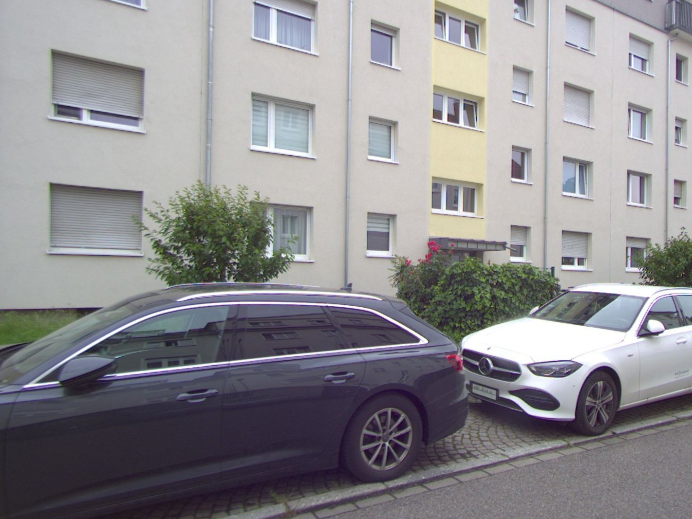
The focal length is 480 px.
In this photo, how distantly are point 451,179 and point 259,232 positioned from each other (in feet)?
28.0

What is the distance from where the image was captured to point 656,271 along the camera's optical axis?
1592 centimetres

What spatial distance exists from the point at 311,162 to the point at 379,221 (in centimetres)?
278

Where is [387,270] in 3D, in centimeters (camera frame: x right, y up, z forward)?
(126, -33, 1436)

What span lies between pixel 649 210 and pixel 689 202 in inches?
127

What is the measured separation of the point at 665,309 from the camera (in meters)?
5.59

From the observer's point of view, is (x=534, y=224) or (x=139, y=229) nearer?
(x=139, y=229)

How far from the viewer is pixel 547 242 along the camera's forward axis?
17.3 metres

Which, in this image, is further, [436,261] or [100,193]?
[100,193]

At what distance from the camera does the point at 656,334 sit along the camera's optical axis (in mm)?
5261

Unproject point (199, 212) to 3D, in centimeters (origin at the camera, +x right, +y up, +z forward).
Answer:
(-277, 86, 950)

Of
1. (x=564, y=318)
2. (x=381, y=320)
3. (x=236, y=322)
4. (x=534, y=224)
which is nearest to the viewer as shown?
(x=236, y=322)

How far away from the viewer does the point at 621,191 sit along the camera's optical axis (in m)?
19.2

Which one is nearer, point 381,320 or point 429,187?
point 381,320

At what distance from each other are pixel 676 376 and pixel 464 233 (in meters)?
10.5

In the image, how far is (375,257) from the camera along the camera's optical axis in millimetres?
14202

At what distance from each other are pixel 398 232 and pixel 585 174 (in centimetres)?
930

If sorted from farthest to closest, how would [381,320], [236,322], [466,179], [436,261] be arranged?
[466,179] → [436,261] → [381,320] → [236,322]

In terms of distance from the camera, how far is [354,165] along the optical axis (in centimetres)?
1392

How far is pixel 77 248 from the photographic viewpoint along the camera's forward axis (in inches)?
444

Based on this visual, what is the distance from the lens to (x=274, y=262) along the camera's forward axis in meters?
9.31

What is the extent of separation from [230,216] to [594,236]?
15.0 meters

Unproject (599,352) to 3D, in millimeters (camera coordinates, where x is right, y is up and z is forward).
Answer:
(2631, -926, 4733)
